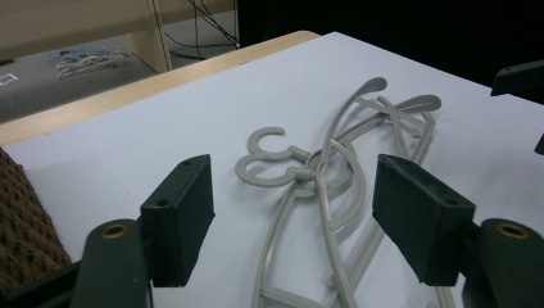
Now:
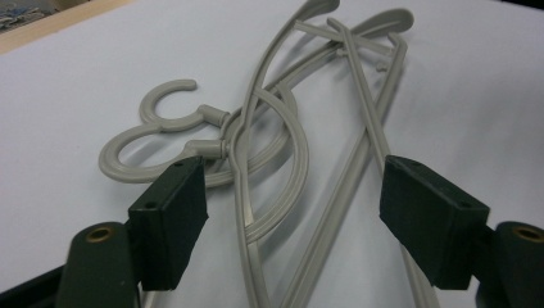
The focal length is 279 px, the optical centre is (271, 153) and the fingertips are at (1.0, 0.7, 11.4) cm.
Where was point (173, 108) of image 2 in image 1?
[270, 145]
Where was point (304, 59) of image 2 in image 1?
[361, 123]
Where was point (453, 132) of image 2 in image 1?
[467, 185]
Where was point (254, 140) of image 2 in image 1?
[326, 172]
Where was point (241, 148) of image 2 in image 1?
[322, 174]
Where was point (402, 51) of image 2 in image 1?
[431, 125]
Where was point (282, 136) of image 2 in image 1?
[347, 172]
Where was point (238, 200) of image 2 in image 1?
[321, 204]
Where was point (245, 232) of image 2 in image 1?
[328, 224]
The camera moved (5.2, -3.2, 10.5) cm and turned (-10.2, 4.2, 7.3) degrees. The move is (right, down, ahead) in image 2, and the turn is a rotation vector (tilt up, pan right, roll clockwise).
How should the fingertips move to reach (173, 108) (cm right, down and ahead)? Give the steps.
In image 1: (270, 145)
Lens distortion: small
Corrected for the turn = (270, 145) rotated by (10.2, -4.2, -7.3) degrees = (245, 96)
Shift in x = 245 - 173 = 72 px
Pixels from centre = 245 - 271 = -26 px
Depth = (focal length * move right - pixels from centre * move ahead) / shift = (279 * 5.2 - (-26) * 10.5) / 72 = (1450.8 - (-273)) / 72 = 1723.8 / 72 = 23.9 cm
Right of the camera = (x - centre x) * depth / focal length = (173 - 271) * 23.9 / 279 = -8.4 cm
Down from the camera = (y - centre y) * depth / focal length = (108 - 153) * 23.9 / 279 = -3.9 cm
From the fingertips = (right, down, depth) - fingertips = (-8.4, -3.9, 23.9) - (1.0, 0.7, 11.4) = (-9.4, -4.6, 12.5) cm
Between the fingers? no
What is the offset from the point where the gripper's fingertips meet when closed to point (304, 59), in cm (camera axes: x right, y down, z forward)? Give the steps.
In image 1: (361, 123)
Lens distortion: small
Corrected for the turn = (361, 123) rotated by (10.2, -4.2, -7.3) degrees = (334, 62)
Shift in x = 334 - 304 = 30 px
Pixels from centre = 334 - 271 = 63 px
Depth = (focal length * move right - pixels from centre * move ahead) / shift = (279 * 5.2 - 63 * 10.5) / 30 = (1450.8 - 661.5) / 30 = 789.3 / 30 = 26.3 cm
Right of the camera = (x - centre x) * depth / focal length = (304 - 271) * 26.3 / 279 = 3.1 cm
Down from the camera = (y - centre y) * depth / focal length = (59 - 153) * 26.3 / 279 = -8.9 cm
From the fingertips = (right, down, depth) - fingertips = (3.1, -8.9, 26.3) - (1.0, 0.7, 11.4) = (2.1, -9.6, 14.9) cm
Between the fingers? no
